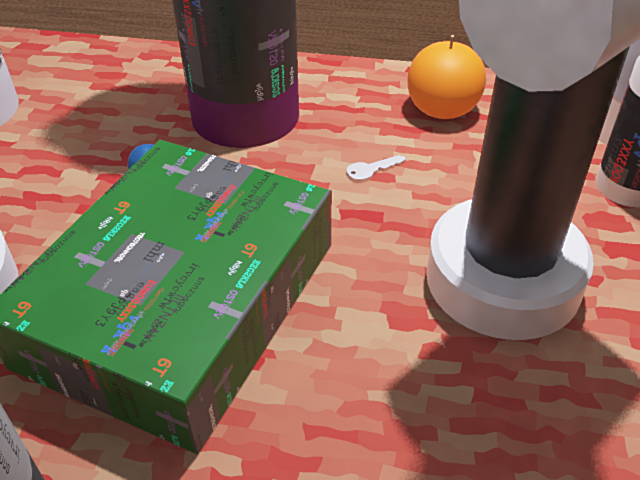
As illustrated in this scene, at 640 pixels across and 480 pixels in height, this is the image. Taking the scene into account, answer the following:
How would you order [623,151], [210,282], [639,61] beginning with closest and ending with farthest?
[210,282] < [639,61] < [623,151]

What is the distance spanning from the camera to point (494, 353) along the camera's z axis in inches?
16.11

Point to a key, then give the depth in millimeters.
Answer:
(368,170), 523 millimeters

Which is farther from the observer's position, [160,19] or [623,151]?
[160,19]

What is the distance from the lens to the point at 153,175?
448mm

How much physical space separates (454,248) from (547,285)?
5.7 cm

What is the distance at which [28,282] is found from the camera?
0.384 meters

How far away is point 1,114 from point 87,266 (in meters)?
0.246

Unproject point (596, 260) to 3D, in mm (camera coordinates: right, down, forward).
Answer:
(180, 13, 461)

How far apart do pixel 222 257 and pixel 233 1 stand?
180 mm

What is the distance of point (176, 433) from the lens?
358 mm

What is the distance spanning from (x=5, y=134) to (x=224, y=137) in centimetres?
17.8

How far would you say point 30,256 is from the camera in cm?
46.7

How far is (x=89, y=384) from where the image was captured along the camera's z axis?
0.365 meters

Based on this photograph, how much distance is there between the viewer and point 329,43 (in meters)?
2.272

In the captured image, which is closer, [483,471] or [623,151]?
[483,471]

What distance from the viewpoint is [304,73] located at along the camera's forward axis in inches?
24.61

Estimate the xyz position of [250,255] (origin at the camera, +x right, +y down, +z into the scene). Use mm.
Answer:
(-39, 9, 398)
